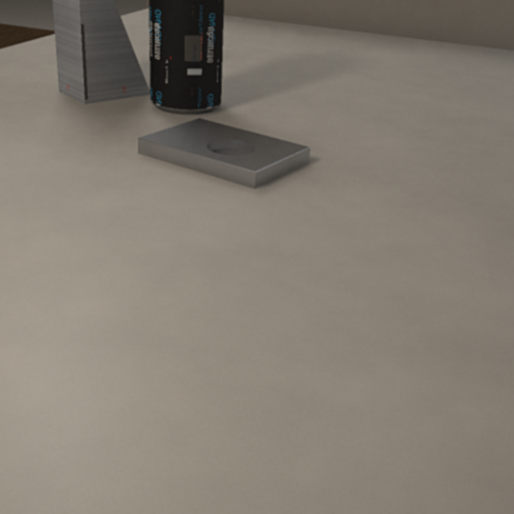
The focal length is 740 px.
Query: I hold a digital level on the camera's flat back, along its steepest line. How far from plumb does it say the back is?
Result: Around 27 degrees.
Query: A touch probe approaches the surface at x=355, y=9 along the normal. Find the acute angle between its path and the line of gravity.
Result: Around 90 degrees.
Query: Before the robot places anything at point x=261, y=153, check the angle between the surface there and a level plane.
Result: Around 1 degree.
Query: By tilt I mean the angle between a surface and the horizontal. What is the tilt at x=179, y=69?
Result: Around 90 degrees.
